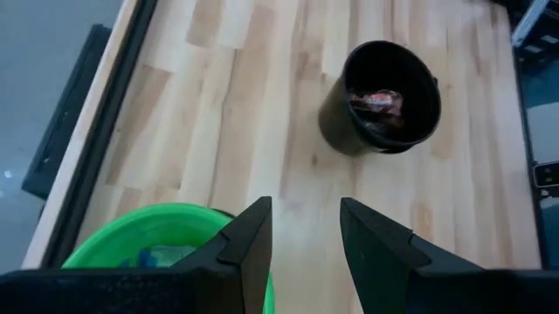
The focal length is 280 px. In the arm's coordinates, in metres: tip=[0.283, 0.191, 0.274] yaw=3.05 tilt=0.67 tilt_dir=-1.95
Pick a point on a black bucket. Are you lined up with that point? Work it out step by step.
Black bucket: at (383, 66)
Spot straight below the gripper: (244, 233)
Offset right in the picture ≈ 0.186 m
Offset up in the picture ≈ 0.232 m
Picture right, in the arm's axes = (cos(yaw), sin(yaw)) = (cos(3.05), sin(3.05)) = (-0.996, 0.091)
Picture up, in the arm's axes = (-sin(yaw), cos(yaw)) = (-0.091, -0.996)
Move = offset right × picture right + offset up × picture up = 0.186 × (-0.996, 0.091) + 0.232 × (-0.091, -0.996) = (-0.206, -0.214) m
Target = tip + move = (0.283, 0.191) + (-0.206, -0.214) = (0.077, -0.023) m
Length of the move = √((-0.206)² + (-0.214)²) = 0.297 m
Lined up (within 0.02 m)? 0.297 ≥ 0.02, so no
